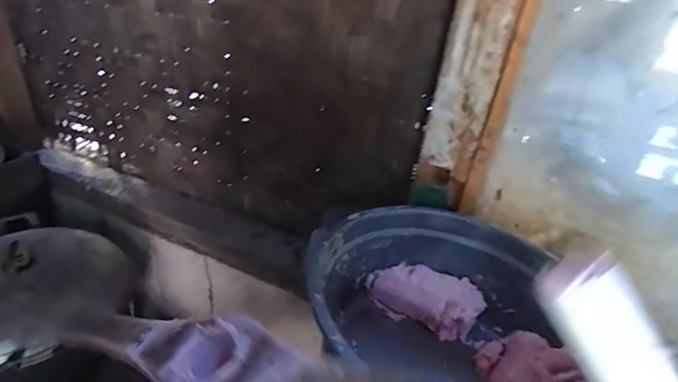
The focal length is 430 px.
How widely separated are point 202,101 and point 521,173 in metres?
0.739

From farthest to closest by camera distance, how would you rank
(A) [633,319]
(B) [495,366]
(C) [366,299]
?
(C) [366,299] → (B) [495,366] → (A) [633,319]

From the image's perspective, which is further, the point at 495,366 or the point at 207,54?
the point at 207,54

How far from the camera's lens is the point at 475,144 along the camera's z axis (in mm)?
725

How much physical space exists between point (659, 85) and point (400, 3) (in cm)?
40.1

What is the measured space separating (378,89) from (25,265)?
85.8 cm

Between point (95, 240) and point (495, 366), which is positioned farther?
point (95, 240)

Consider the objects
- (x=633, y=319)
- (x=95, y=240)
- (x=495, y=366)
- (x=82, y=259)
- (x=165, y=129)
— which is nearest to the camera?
(x=633, y=319)

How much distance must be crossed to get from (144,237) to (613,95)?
3.983 feet

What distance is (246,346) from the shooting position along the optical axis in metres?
0.272

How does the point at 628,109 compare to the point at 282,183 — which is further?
the point at 282,183

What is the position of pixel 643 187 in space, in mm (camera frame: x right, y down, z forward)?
(470, -6, 719)

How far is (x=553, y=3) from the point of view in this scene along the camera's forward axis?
645 mm

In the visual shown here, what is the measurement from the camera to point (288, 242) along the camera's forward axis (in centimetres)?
111.4

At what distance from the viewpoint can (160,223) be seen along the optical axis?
1.213m

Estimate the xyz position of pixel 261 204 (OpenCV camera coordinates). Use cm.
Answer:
(-20.8, 3.7, 112.6)

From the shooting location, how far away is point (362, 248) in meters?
0.748

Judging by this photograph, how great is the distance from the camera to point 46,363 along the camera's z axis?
2.791ft

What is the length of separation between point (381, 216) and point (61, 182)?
38.63 inches

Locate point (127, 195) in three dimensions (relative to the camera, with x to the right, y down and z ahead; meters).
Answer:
(-0.623, 0.014, 1.203)

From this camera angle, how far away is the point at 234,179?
44.66 inches

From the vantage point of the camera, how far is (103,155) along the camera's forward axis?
1.313 meters

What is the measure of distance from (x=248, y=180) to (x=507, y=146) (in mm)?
642
